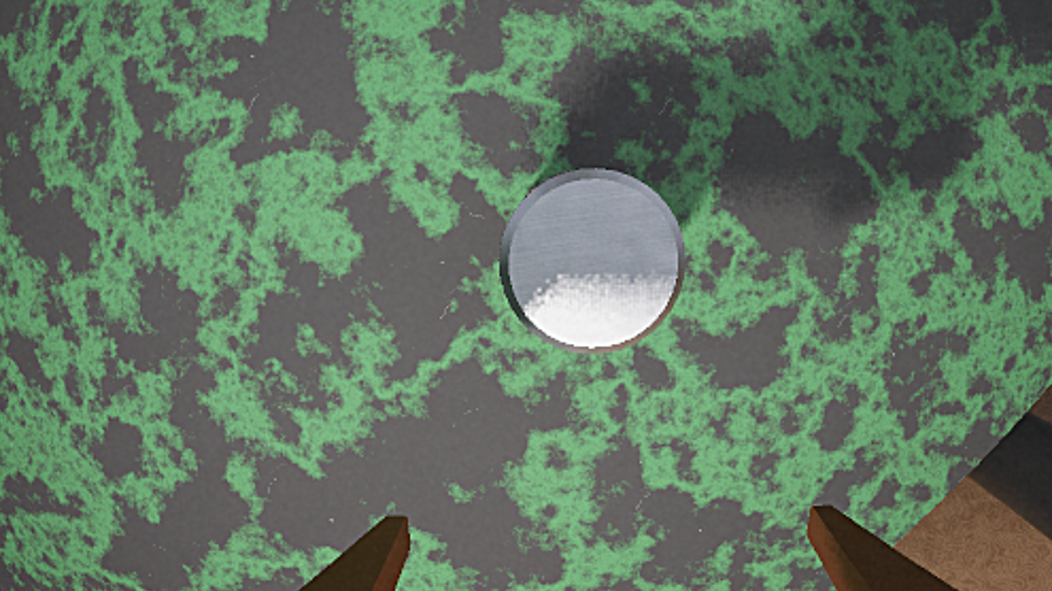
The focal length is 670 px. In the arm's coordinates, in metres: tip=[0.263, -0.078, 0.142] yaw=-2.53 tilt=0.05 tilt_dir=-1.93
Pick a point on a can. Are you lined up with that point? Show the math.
Can: pixel (591, 260)
Where the gripper would land: (574, 337)
Gap right in the picture ≈ 0.003 m
Gap up in the picture ≈ 0.058 m
Picture right, in the arm's axes = (cos(yaw), sin(yaw)) = (cos(-2.53), sin(-2.53)) = (-0.819, -0.574)
Picture up, in the arm's axes = (-sin(yaw), cos(yaw)) = (0.574, -0.819)
Move = gap right × picture right + gap up × picture up = 0.003 × (-0.819, -0.574) + 0.058 × (0.574, -0.819) = (0.031, -0.049) m
New position = tip + move = (0.263, -0.078) + (0.031, -0.049) = (0.294, -0.127) m
Length of the move = √(0.031² + (-0.049)²) = 0.058 m
Lined up (within 0.02 m)? 0.058 ≥ 0.02, so no
